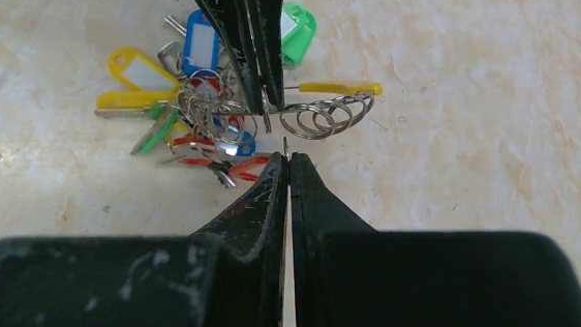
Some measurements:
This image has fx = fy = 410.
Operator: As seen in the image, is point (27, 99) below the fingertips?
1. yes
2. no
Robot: 2
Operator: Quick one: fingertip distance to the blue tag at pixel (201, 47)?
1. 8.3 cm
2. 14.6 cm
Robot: 2
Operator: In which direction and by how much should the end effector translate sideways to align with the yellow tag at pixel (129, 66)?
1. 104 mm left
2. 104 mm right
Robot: 1
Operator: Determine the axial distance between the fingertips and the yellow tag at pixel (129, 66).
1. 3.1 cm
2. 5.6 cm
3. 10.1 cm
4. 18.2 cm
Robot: 3
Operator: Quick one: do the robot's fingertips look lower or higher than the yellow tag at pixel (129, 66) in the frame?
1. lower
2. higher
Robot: 1
